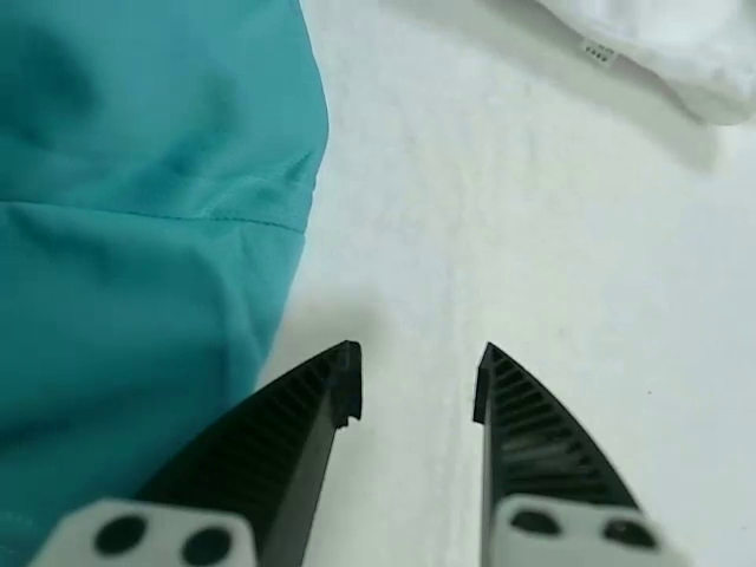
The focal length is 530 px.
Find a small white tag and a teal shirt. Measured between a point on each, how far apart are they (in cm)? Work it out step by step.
Small white tag: at (603, 56), depth: about 19.3 cm
Teal shirt: at (163, 124), depth: about 13.9 cm
Offset in the image plane: about 14.1 cm
Depth offset = 19.3 - 13.9 = 5.4 cm
Total distance = sqrt(offset in the image plane^2 + depth offset^2) = sqrt(14.1^2 + 5.4^2) = 15.1 cm
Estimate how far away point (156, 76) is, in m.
0.136
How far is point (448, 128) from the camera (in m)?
0.173
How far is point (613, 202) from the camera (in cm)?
18.7
